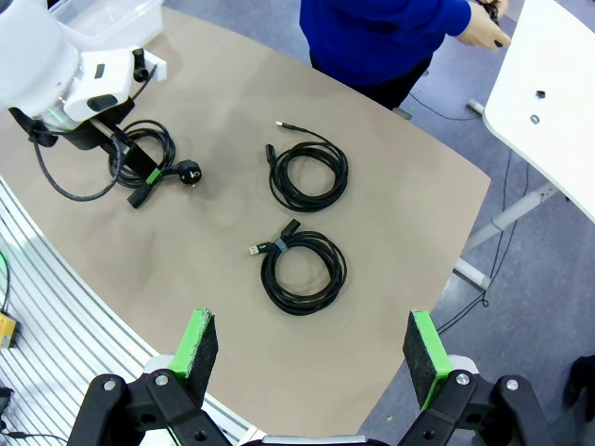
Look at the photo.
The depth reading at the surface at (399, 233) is 0.551 metres.
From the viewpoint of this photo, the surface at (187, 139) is 0.594 metres away.
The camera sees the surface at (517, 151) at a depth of 0.671 metres.
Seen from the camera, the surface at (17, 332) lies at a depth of 0.575 metres.
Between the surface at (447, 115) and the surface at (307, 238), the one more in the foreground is the surface at (307, 238).
